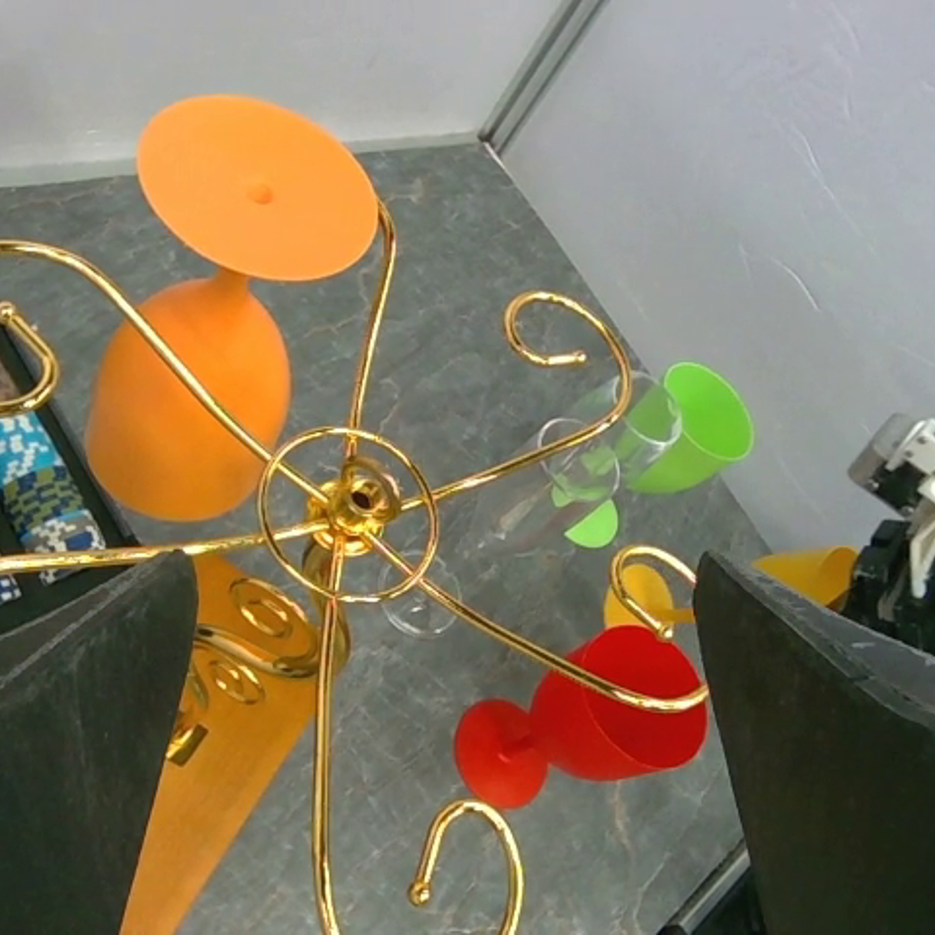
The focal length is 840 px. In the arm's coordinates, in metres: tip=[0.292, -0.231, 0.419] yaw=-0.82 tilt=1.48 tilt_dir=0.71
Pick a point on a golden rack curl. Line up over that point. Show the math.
Golden rack curl: at (347, 521)
Spot straight below the gripper: (126, 878)
Error right in the picture: about 0.007 m
Error up in the picture: about 0.055 m
Picture right, in the arm's axes = (cos(yaw), sin(yaw)) = (cos(-0.82), sin(-0.82)) = (0.682, -0.731)
Picture up, in the arm's axes = (-sin(yaw), cos(yaw)) = (0.731, 0.682)
Move = error right * picture right + error up * picture up = 0.007 * (0.682, -0.731) + 0.055 * (0.731, 0.682) = (0.045, 0.032) m
Target = tip + move = (0.292, -0.231) + (0.045, 0.032) = (0.337, -0.199) m
Length of the move = sqrt(0.045^2 + 0.032^2) = 0.055 m
Lined up to begin with (within 0.02 m)? 0.055 >= 0.02, so no
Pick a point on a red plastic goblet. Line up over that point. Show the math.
Red plastic goblet: at (589, 735)
Spot straight below the gripper: (126, 878)
Error right in the picture: about 0.203 m
Error up in the picture: about 0.062 m
Picture right, in the arm's axes = (cos(yaw), sin(yaw)) = (cos(-0.82), sin(-0.82)) = (0.682, -0.731)
Picture up, in the arm's axes = (-sin(yaw), cos(yaw)) = (0.731, 0.682)
Move = error right * picture right + error up * picture up = 0.203 * (0.682, -0.731) + 0.062 * (0.731, 0.682) = (0.184, -0.106) m
Target = tip + move = (0.292, -0.231) + (0.184, -0.106) = (0.476, -0.337) m
Length of the move = sqrt(0.184^2 + (-0.106)^2) = 0.212 m
Lined up to begin with (within 0.02 m)? 0.212 >= 0.02, so no
